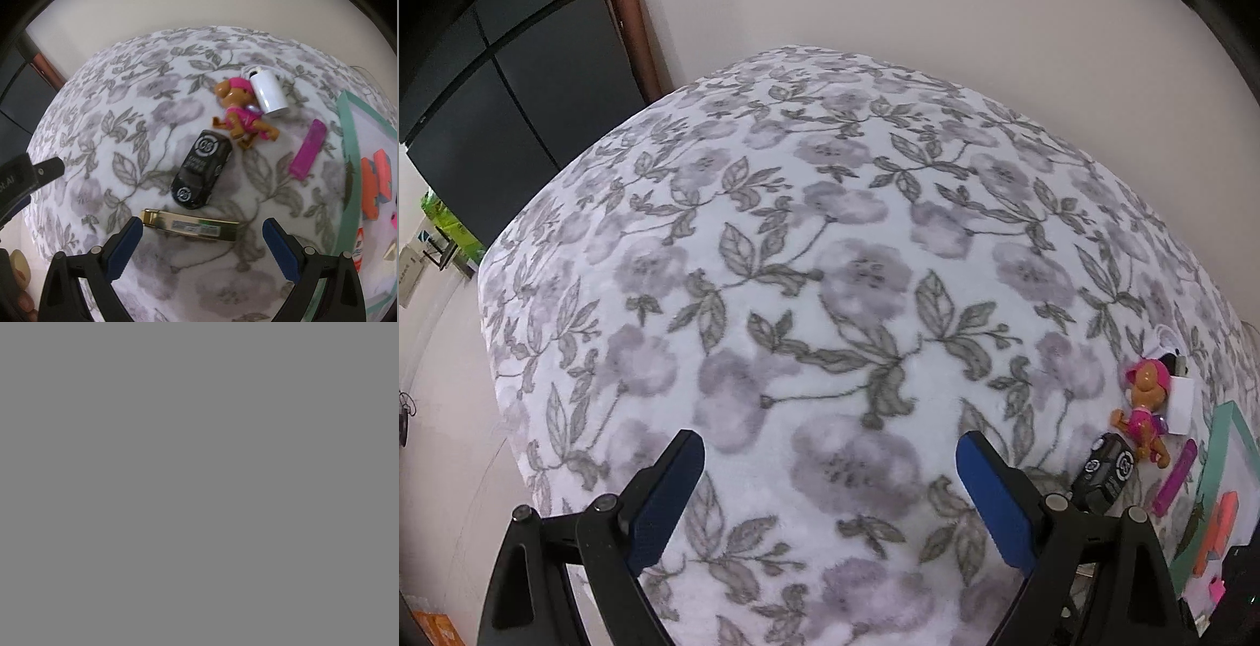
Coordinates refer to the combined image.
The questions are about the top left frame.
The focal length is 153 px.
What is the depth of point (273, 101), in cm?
11.7
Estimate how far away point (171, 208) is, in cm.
13.8
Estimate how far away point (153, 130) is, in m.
0.170
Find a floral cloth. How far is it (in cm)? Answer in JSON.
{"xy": [139, 118], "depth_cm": 17.9}
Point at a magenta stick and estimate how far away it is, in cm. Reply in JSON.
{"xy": [308, 151], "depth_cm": 12.5}
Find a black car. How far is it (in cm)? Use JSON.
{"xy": [202, 171], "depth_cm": 11.7}
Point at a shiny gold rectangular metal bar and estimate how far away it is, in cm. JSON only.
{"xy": [190, 225], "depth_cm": 11.6}
